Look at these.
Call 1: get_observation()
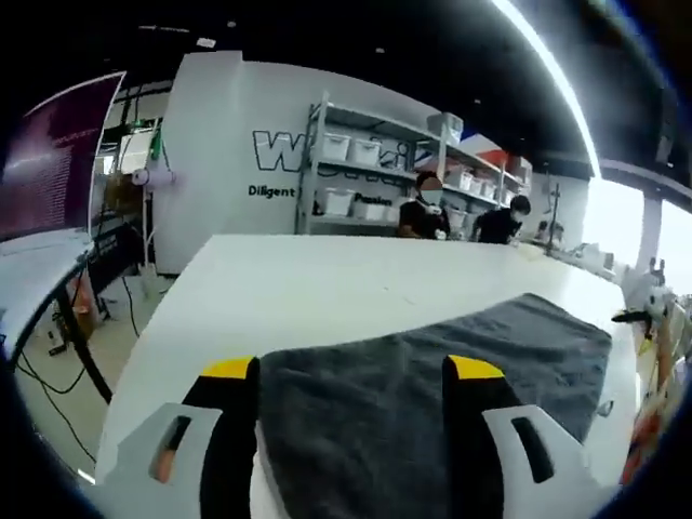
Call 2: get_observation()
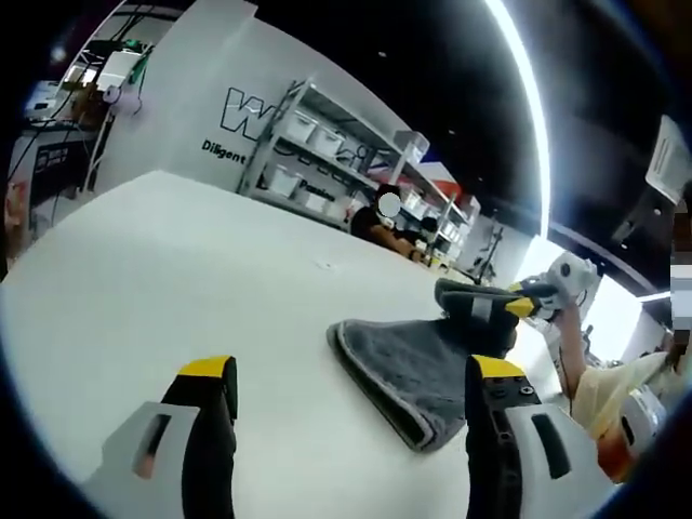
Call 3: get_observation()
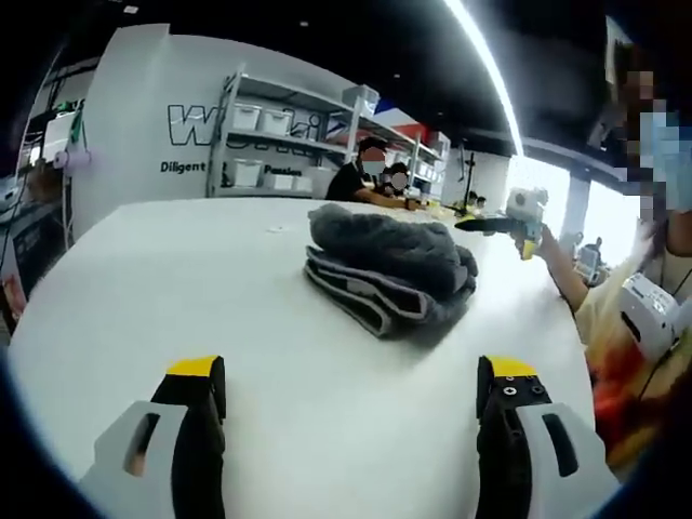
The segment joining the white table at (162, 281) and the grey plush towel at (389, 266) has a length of 0.25 meters.
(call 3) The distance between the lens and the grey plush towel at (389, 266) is 0.22 meters.
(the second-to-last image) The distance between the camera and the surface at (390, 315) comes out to 0.37 meters.
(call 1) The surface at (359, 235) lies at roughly 2.87 meters from the camera.
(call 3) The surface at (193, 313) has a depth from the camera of 0.16 meters.
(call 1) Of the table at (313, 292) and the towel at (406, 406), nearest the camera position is the towel.
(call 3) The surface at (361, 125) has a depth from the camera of 3.05 meters.
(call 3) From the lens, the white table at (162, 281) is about 0.19 meters away.
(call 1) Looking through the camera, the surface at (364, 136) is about 2.61 meters away.
